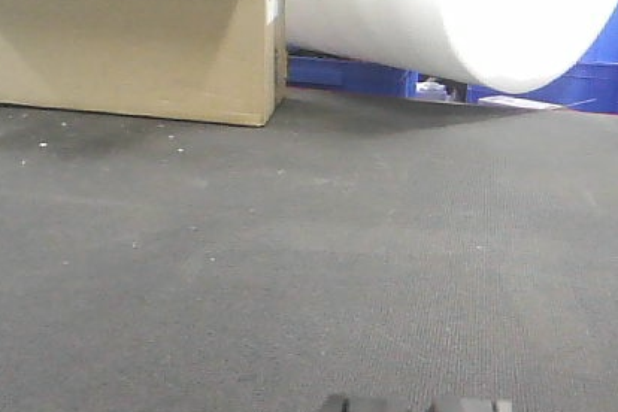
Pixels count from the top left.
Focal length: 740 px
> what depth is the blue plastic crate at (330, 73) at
132.3 cm.
